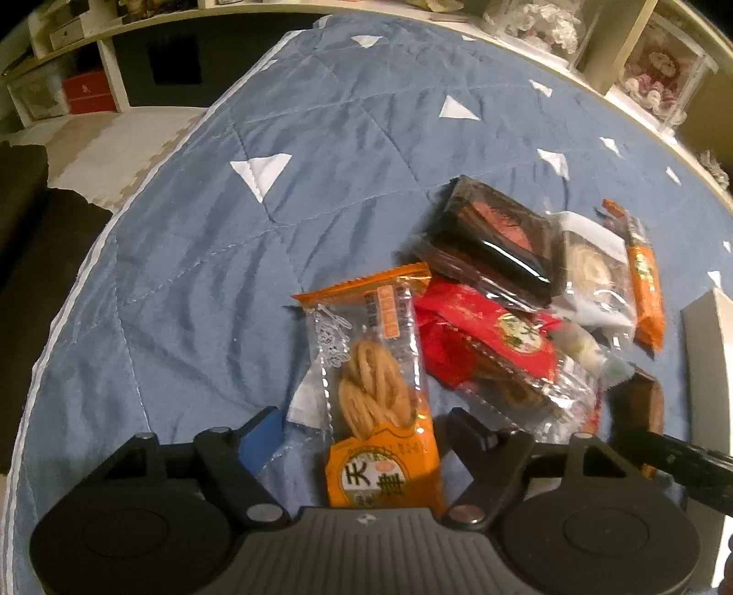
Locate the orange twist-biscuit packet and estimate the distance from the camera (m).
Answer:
[376,389], 0.135 m

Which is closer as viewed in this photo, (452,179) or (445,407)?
(445,407)

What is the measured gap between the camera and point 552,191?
0.236m

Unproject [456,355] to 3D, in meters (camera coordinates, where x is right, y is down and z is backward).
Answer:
(0.043, 0.010, -0.159)

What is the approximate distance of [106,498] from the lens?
0.053 m

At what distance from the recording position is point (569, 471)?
70mm

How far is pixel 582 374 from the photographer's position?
149mm

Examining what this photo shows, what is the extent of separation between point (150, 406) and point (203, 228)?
0.100 meters

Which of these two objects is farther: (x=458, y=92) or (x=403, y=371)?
(x=458, y=92)

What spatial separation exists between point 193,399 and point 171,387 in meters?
0.013

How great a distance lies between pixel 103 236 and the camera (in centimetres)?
17.0

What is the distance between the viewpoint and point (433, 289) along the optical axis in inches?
6.86

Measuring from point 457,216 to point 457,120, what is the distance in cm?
14.9

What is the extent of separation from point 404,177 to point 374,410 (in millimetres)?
155

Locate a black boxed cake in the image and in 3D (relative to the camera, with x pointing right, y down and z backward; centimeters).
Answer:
[495,242], at (6.7, -4.8, -16.4)

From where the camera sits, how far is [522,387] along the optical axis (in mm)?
146

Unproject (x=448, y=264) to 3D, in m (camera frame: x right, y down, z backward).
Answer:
(0.043, -0.036, -0.171)

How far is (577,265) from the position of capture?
190 mm

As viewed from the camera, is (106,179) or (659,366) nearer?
(659,366)
